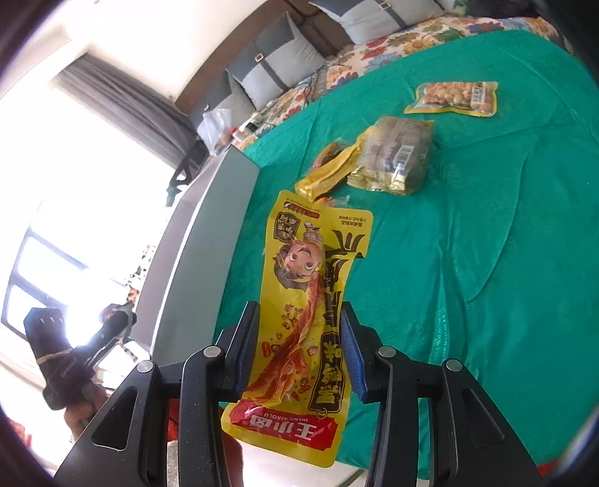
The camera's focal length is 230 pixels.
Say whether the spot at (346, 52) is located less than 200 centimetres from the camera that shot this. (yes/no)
yes
